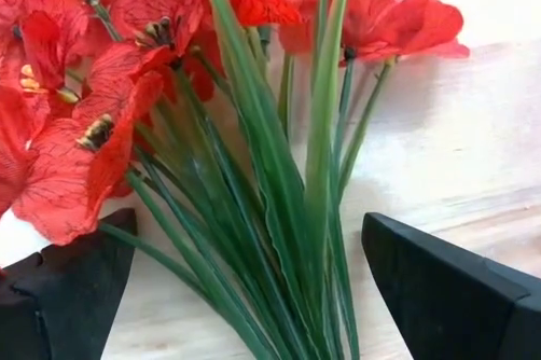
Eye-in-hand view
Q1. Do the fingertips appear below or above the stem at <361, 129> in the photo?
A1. below

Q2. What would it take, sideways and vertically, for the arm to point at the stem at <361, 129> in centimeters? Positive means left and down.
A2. (-3.3, -3.0)

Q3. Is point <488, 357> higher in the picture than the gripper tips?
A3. no

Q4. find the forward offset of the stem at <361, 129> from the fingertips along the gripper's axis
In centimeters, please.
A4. 0.9

